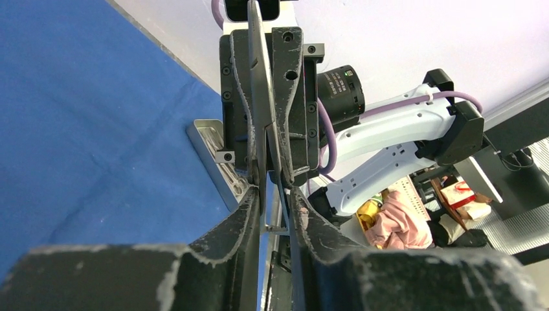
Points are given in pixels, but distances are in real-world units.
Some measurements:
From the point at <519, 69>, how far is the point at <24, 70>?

100cm.

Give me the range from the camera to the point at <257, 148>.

13cm.

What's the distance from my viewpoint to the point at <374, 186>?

50cm.

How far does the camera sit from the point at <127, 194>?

39cm.

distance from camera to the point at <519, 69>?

69cm.

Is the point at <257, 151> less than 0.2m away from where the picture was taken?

Yep.

